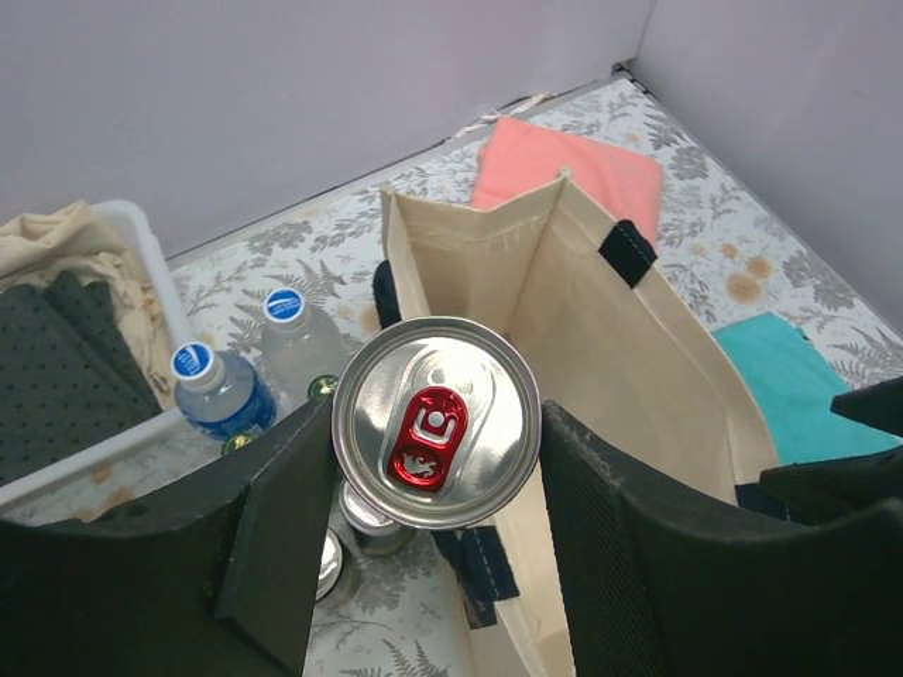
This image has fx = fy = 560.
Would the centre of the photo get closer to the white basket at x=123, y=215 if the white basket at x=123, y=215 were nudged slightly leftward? No.
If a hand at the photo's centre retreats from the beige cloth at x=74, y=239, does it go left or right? Right.
